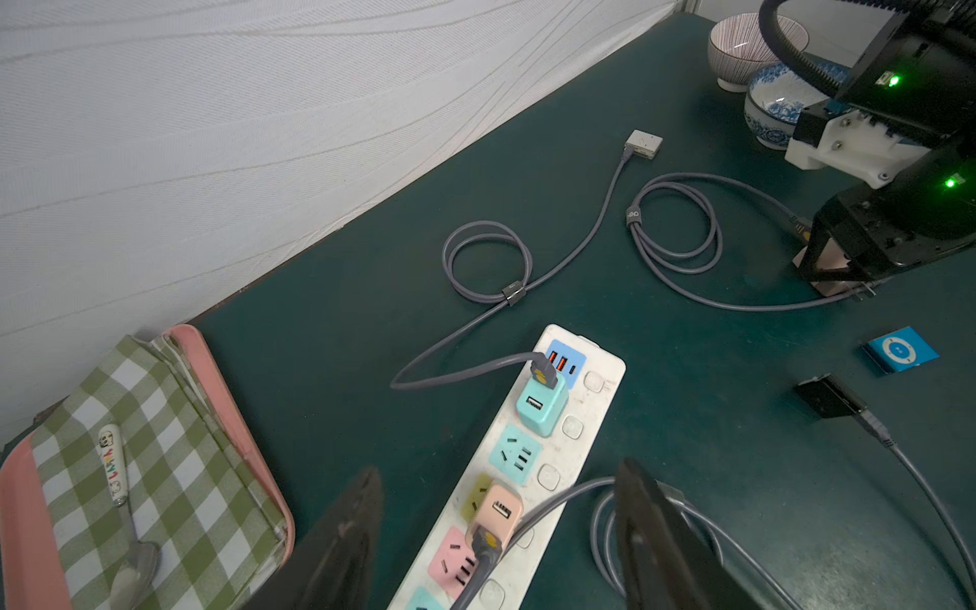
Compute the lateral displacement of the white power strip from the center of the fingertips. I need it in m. 0.06 m right
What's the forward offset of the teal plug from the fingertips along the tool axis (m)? 0.13 m
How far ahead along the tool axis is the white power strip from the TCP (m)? 0.12 m
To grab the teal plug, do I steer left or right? right
